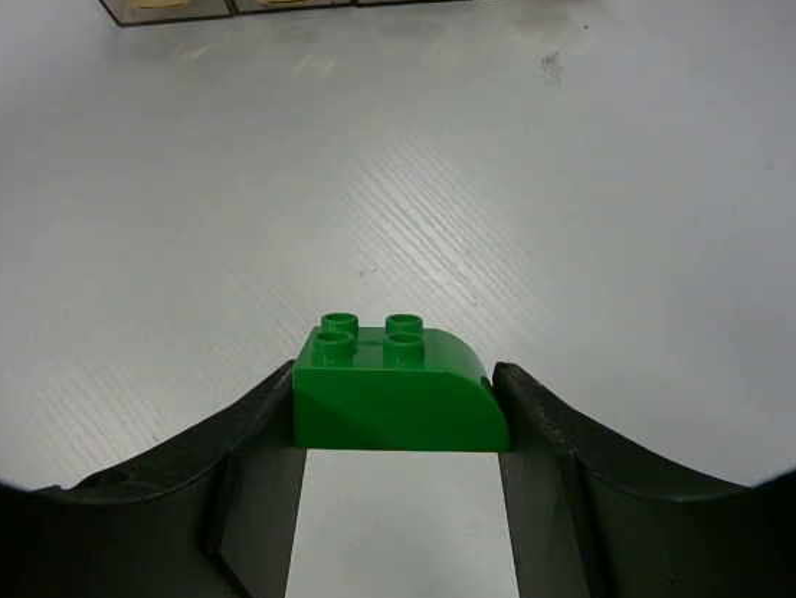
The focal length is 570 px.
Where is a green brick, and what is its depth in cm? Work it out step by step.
Pixel: (398, 409)
Opposite edges: (292, 380), (489, 384)
Apparent span = sqrt((489 - 292)**2 + (384 - 380)**2) = 197 px
Actual span ~ 4.3 cm
Depth = focal length * actual span / apparent span = 570 * 4.3 / 197 = 12.4 cm
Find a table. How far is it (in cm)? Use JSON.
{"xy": [550, 211], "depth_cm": 32.2}
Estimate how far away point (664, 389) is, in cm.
29.2
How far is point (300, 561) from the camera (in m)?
0.28
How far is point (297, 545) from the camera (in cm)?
27.7
